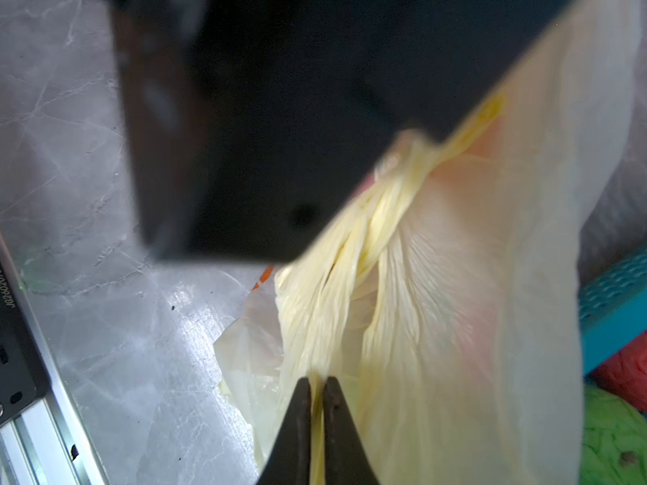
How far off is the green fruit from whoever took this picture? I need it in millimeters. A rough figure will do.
150 mm
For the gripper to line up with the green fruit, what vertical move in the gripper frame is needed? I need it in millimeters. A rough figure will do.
76 mm down
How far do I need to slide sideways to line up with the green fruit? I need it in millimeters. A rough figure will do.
167 mm right
